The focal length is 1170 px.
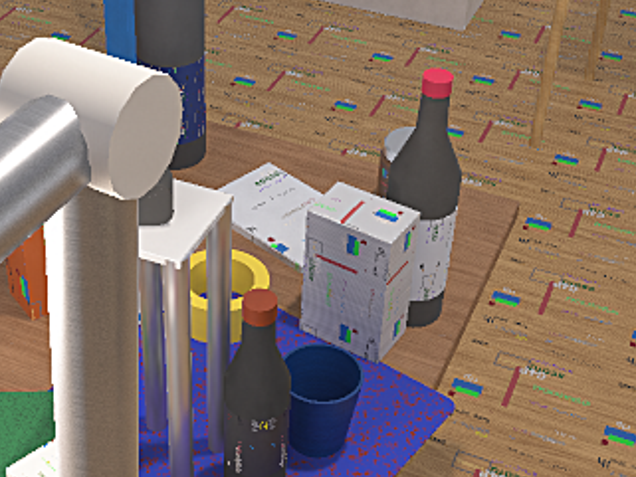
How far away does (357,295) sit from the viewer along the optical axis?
1234 mm

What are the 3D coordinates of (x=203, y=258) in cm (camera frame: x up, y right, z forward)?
(-2.2, -13.0, 132.4)

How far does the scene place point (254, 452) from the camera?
3.493 ft

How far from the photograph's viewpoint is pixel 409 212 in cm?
121.4

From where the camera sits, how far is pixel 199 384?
1.232 m

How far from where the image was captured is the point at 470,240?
4.783ft

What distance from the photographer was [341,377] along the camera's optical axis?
1170mm

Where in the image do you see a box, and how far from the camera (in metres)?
(357, 270), 1.215 metres

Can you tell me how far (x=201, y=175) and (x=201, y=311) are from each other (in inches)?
12.83

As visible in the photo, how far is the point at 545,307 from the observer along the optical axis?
2.379m

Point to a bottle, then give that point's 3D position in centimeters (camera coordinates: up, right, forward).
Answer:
[256, 406], at (-14.8, -5.4, 102.9)

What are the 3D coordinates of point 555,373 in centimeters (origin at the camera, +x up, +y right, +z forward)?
(-25.2, 44.3, 223.1)

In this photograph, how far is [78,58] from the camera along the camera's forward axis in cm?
47.5

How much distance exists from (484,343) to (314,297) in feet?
3.520
